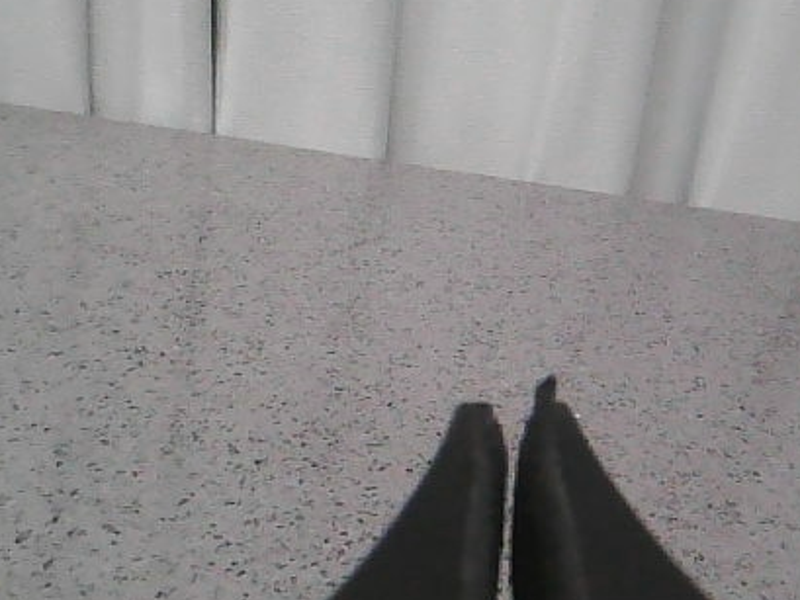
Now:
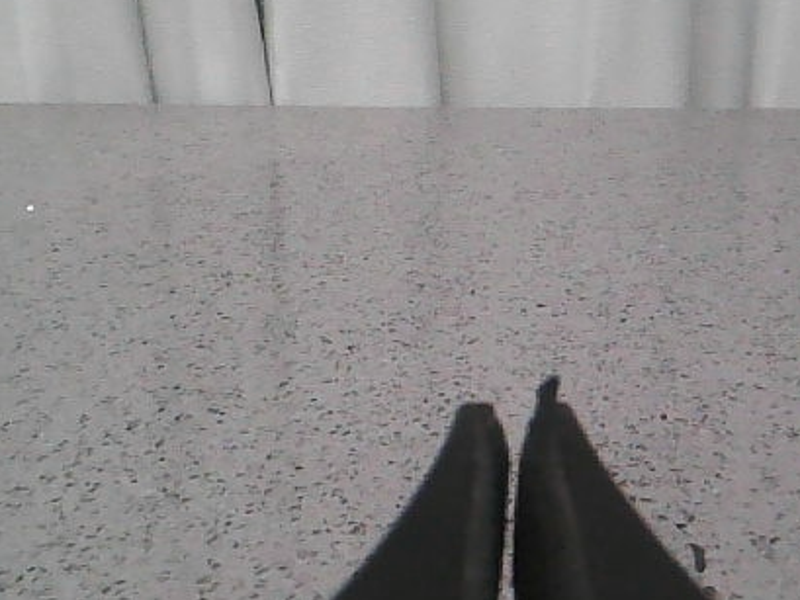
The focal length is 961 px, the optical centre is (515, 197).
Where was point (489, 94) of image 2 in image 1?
[435, 151]
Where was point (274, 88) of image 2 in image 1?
[217, 119]
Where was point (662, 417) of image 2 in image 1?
hidden
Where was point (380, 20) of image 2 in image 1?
[336, 67]
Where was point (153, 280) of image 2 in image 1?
[63, 344]
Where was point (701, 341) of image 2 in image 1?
hidden
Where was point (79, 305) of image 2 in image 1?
out of view
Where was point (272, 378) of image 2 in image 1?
[174, 486]
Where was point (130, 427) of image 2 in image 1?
[18, 532]
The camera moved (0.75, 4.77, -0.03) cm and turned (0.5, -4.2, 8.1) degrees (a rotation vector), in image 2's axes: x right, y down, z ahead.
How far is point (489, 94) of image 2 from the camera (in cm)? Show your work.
Same point in image 1: (435, 151)
Lens distortion: small
Without the rotation = (435, 151) rotated by (-0.5, 4.2, -8.1) degrees = (500, 166)
Parallax in y = 166 - 94 = 72 px
Pixels from centre = 166 - 197 = -31 px
Depth = (focal length * move down - pixels from centre * move ahead) / parallax = (961 * 4.77 - (-31) * (-0.03)) / 72 = (4583.97 - 0.93) / 72 = 4583.04 / 72 = 63.7 cm
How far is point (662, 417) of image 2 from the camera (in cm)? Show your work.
Same point in image 1: hidden, so can't triangulate
Estimated depth ~ 29.2 cm
